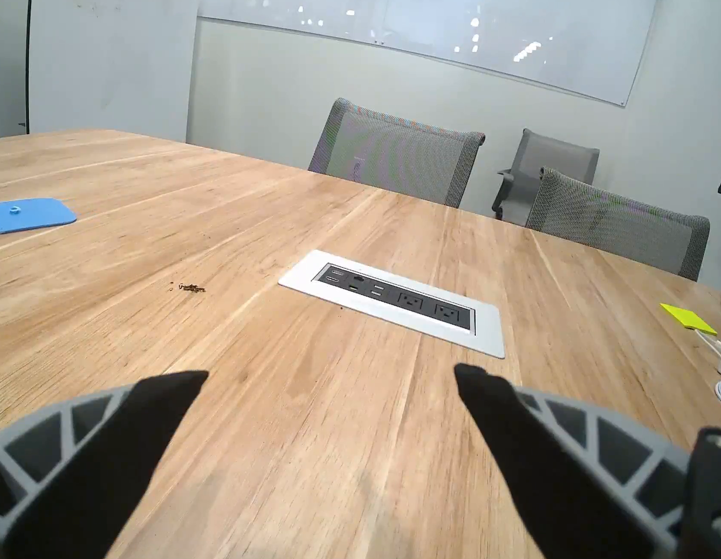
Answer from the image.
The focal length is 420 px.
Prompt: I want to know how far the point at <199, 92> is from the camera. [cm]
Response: 291.0 cm

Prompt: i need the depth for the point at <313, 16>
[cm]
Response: 252.5 cm

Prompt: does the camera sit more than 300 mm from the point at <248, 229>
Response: yes

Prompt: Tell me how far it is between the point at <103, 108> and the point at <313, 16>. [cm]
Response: 142.5 cm

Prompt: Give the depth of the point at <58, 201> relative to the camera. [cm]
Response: 50.9 cm

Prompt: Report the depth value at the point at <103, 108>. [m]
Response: 2.108 m

